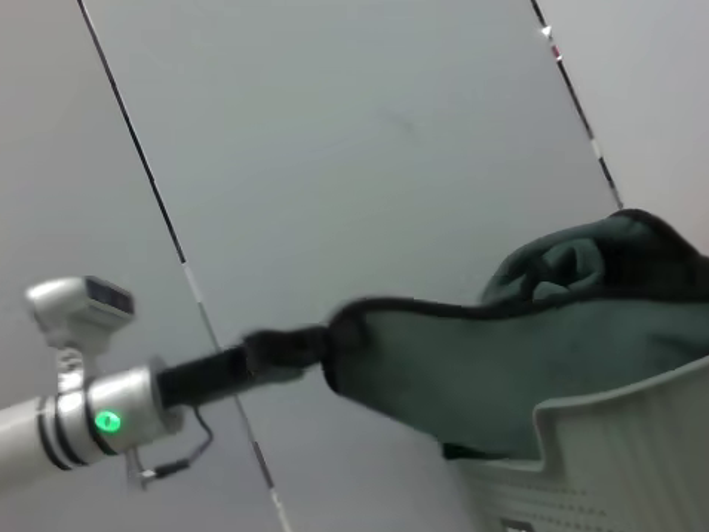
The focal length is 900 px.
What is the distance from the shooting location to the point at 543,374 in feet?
1.778

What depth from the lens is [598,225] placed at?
2.294ft

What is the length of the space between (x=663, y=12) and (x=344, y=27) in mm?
259

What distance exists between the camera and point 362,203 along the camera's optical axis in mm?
776

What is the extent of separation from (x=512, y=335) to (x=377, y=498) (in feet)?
0.868

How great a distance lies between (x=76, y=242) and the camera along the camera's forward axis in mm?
727

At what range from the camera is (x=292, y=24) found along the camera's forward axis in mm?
774

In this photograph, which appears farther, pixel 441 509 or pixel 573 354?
pixel 441 509

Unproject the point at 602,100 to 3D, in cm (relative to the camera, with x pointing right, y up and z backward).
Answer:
(21.6, 14.5, -78.9)

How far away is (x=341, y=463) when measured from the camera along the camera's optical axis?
74.8cm

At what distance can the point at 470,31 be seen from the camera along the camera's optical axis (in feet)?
2.640

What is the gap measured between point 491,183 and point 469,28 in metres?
0.140

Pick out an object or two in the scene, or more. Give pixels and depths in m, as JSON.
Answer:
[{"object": "storage box", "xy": [660, 491], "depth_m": 0.441}, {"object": "towel", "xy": [542, 328], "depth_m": 0.543}]

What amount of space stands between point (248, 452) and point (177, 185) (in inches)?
8.99

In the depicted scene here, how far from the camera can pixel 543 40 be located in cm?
81.7

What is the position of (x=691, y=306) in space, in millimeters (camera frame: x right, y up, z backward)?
(192, -23, -521)

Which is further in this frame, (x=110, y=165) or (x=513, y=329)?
(x=110, y=165)

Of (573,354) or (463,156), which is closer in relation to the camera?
(573,354)
